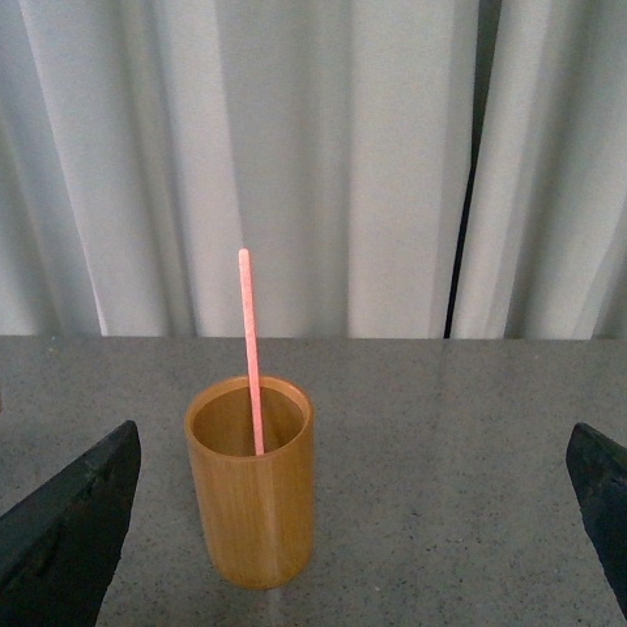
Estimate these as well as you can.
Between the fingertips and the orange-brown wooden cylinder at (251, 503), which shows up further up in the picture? The fingertips are further up in the picture.
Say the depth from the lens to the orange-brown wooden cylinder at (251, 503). Looks like 312 millimetres.
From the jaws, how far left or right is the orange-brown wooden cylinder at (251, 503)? Should be 38 millimetres to the left.
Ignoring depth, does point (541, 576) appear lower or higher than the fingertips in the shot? Point (541, 576) is lower in the shot.
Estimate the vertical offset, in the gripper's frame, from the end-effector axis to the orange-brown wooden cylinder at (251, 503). Around 182 millimetres down, I think.
